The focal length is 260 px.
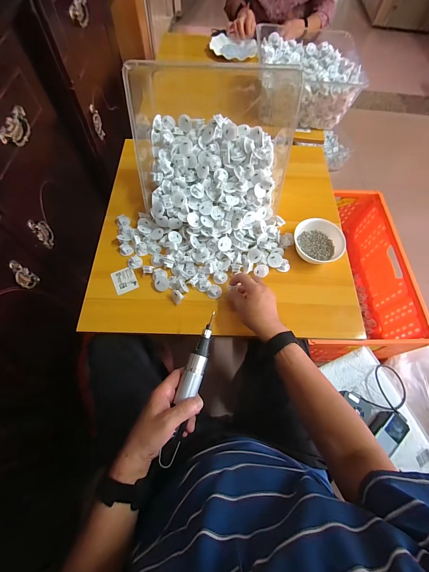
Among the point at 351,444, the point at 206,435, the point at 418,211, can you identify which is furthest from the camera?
the point at 418,211

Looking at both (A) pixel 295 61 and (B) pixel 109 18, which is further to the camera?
(A) pixel 295 61

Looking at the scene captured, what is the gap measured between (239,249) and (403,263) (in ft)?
2.04

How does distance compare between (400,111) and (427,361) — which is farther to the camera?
(400,111)

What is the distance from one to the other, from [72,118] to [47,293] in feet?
1.41

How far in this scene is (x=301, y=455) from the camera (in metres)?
0.50

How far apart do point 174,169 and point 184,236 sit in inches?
6.01

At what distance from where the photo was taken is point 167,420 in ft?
1.20

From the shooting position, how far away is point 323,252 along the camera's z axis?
611 millimetres

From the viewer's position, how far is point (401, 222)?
61.37 inches

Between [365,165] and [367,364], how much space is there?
1.33 meters

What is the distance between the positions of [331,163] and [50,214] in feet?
4.29

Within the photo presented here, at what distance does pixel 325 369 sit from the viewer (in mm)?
734

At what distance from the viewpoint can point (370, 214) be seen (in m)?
1.02

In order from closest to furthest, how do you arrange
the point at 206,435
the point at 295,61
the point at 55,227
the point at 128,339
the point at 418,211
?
the point at 206,435 → the point at 128,339 → the point at 55,227 → the point at 295,61 → the point at 418,211

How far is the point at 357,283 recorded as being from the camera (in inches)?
42.85

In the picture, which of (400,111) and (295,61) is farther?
(400,111)

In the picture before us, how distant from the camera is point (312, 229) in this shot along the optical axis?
2.068 ft

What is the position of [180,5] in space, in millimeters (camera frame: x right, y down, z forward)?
(-241, -1984, 1851)

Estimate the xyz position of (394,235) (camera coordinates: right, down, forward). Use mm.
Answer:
(625, -174, 904)

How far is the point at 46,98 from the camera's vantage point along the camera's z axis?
54.5cm

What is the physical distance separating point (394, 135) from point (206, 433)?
1810 millimetres

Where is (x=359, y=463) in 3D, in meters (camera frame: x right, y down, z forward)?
(0.194, 0.237, 0.348)
